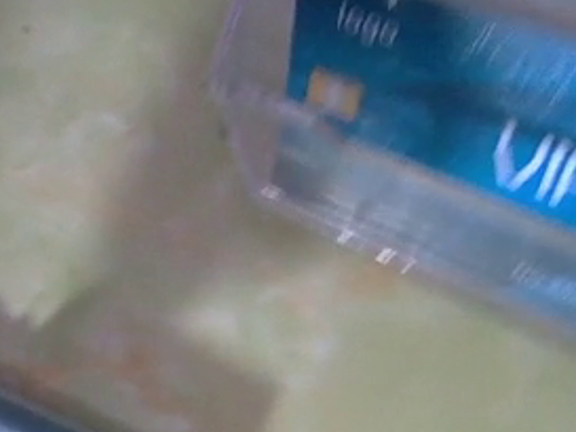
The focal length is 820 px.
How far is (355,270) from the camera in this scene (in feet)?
0.610

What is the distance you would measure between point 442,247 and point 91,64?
0.334ft

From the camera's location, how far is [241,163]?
0.647 ft

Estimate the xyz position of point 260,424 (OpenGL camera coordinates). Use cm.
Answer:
(-0.6, -4.8, -18.8)

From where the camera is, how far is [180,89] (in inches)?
8.05

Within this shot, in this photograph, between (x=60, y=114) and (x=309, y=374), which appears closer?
(x=309, y=374)

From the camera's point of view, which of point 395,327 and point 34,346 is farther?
point 34,346

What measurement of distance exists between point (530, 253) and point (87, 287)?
0.351ft

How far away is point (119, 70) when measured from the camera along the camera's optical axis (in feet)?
0.690

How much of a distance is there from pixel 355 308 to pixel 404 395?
0.021 meters

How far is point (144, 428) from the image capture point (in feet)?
0.643

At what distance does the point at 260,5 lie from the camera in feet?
0.659

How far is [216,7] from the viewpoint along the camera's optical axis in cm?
20.4

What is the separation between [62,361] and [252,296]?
53mm

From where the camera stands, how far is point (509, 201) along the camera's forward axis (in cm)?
15.2

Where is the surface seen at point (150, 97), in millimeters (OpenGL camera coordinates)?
(-35, 30, -207)

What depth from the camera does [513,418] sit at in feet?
0.566

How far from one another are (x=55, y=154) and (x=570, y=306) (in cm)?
13.0

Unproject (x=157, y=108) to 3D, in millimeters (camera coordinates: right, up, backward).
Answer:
(-33, 27, -206)

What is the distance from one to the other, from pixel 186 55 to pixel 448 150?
80 millimetres

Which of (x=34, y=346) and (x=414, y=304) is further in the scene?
(x=34, y=346)
